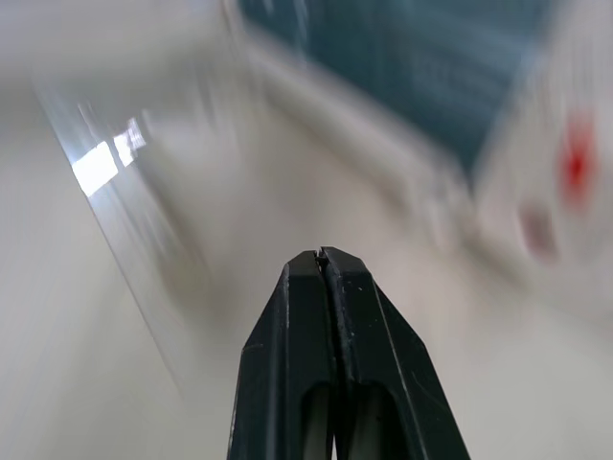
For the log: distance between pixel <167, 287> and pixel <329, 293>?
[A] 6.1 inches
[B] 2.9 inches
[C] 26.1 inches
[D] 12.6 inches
[A]
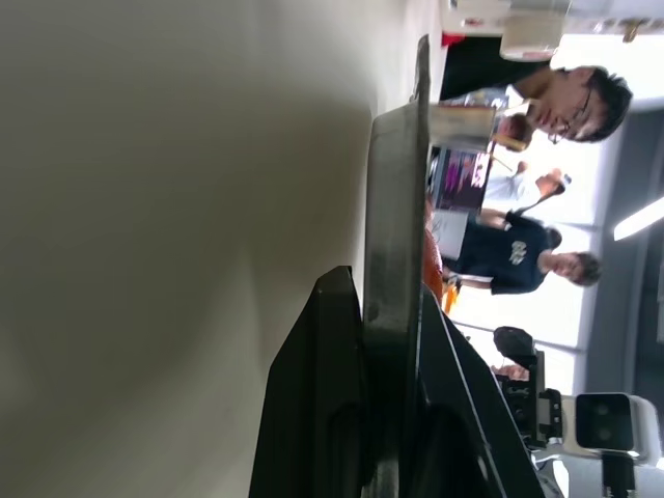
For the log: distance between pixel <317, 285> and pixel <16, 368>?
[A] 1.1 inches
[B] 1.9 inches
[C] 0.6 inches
[B]
